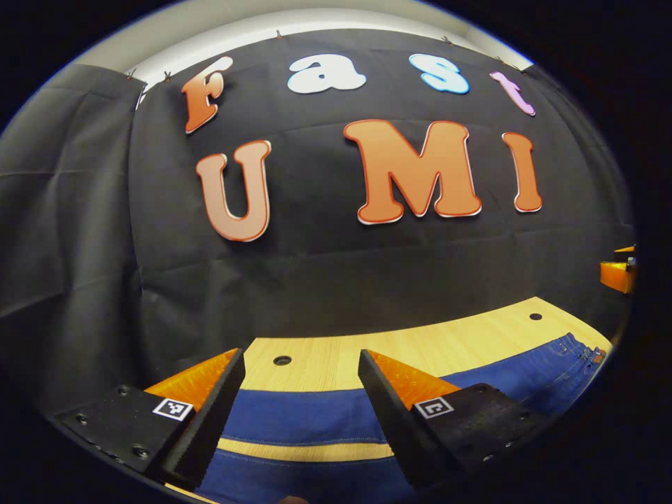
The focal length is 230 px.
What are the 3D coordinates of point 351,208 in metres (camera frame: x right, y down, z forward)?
(0.044, -0.137, 0.608)

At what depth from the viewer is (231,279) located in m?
0.664

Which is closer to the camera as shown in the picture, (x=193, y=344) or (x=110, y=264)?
(x=110, y=264)

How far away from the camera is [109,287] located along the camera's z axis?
429 mm

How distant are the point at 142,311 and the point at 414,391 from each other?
0.901 metres

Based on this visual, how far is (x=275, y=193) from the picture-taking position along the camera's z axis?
621 mm

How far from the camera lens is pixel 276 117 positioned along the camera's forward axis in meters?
0.578

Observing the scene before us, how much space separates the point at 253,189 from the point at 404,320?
2.178 feet

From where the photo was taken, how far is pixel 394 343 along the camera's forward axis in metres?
0.575

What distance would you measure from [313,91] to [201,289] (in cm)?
85.6

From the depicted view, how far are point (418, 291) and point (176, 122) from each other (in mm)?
1146

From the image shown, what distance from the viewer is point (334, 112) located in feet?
1.835

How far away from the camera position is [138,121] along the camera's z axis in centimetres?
53.1

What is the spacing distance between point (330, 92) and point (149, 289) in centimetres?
102.5

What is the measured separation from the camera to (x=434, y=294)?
66.2 centimetres

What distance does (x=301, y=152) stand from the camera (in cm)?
59.4

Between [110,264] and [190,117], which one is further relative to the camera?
[190,117]

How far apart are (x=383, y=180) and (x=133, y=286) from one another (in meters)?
0.926

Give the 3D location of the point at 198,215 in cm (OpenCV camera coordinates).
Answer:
(-45.7, -14.3, 64.2)

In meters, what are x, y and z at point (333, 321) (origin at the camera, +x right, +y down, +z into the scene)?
(-0.003, 0.249, 0.677)
